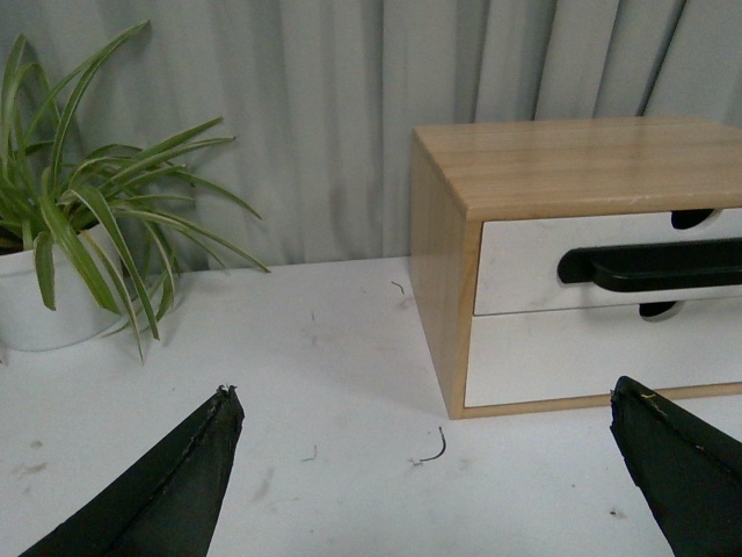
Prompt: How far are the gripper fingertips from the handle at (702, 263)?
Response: approximately 12.5 inches

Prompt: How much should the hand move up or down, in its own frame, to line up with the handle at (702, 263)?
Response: down 3.1 inches

